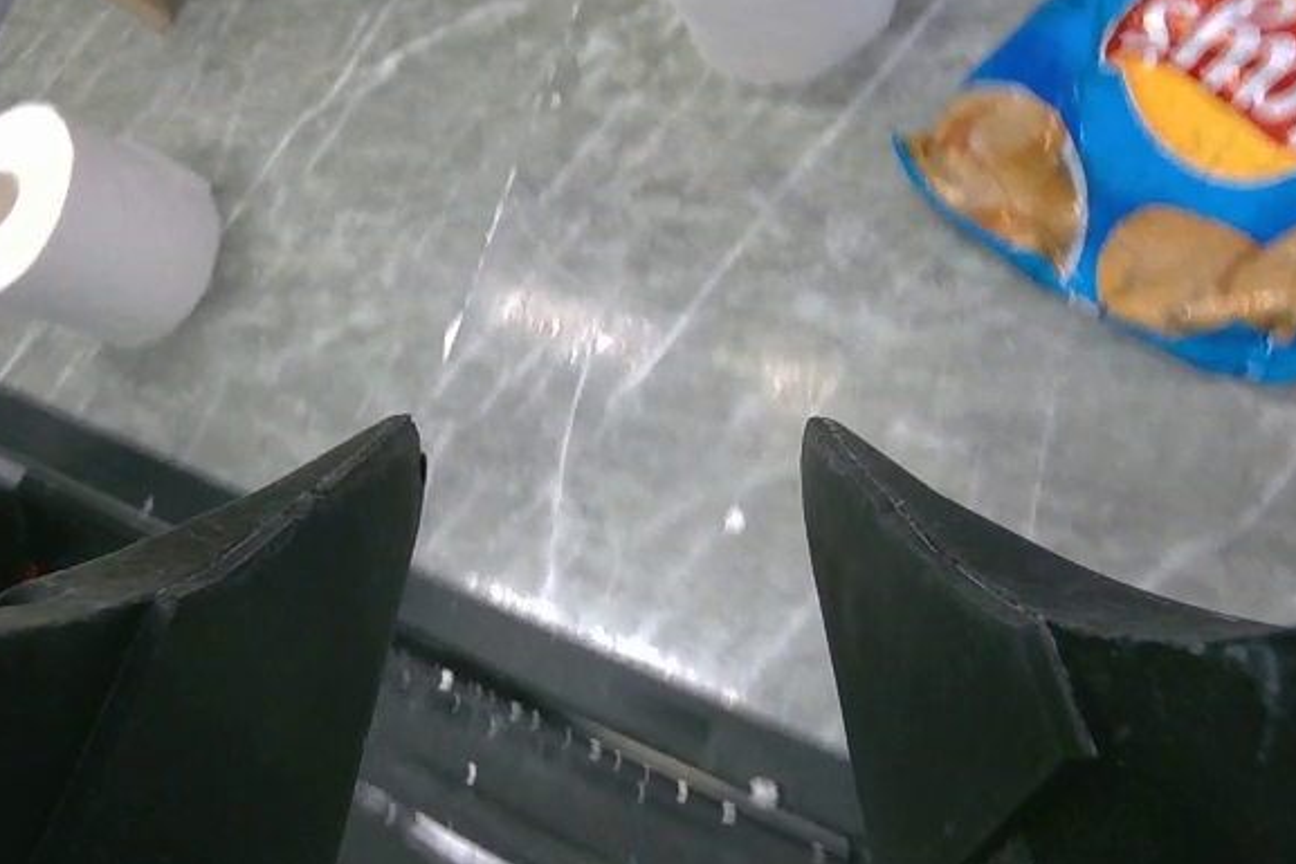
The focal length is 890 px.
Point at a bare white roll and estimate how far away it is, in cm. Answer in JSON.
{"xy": [79, 230], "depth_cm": 45.6}
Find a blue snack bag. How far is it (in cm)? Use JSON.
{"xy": [1144, 144], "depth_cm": 34.4}
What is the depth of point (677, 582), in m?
0.389
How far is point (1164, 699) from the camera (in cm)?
4.7
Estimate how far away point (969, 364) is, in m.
0.370
